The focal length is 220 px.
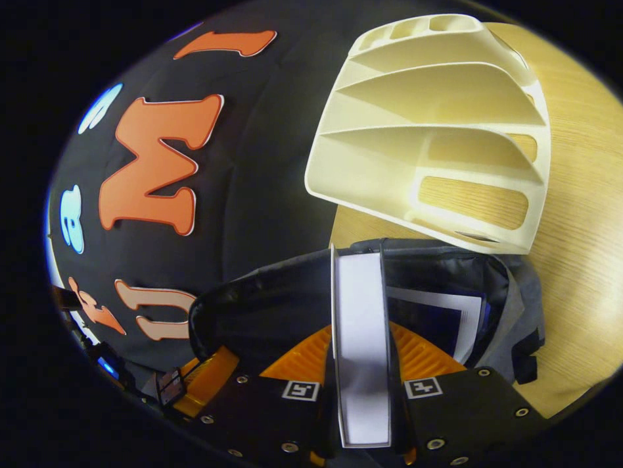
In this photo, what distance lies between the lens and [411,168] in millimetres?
274

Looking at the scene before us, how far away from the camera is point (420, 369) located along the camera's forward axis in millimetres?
69

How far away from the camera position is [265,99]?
402 mm

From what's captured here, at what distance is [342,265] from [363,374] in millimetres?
79

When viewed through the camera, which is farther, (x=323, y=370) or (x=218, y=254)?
(x=218, y=254)

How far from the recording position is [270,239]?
1.832ft

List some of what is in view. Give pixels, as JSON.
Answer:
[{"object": "bag", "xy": [526, 301]}]

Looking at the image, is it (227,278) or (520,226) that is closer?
(520,226)

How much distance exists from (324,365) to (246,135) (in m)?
0.51

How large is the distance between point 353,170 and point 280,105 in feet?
1.12

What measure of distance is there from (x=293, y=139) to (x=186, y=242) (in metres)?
0.38

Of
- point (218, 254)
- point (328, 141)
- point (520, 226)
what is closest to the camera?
point (520, 226)

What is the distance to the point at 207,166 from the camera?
0.41 m

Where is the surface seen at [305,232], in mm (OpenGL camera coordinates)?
(-16, 6, -593)

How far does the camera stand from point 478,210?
0.19 meters

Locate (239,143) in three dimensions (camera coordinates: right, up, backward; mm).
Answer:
(-177, 233, -431)

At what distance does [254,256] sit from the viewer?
1.826 feet

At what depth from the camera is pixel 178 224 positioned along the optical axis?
423 mm
